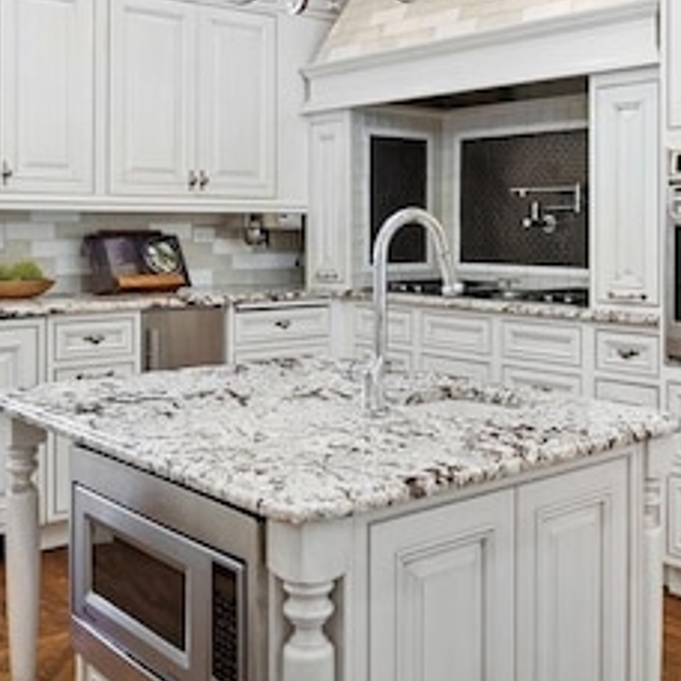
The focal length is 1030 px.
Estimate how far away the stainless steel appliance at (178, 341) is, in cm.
425.0
